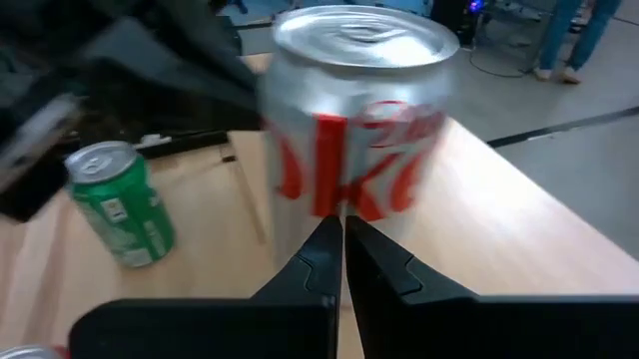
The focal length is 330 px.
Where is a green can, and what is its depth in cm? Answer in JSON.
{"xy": [116, 197], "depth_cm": 26.7}
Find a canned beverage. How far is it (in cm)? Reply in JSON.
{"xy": [355, 89], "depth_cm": 10.3}
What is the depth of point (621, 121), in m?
2.20
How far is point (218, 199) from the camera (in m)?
0.41
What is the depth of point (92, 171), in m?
0.27
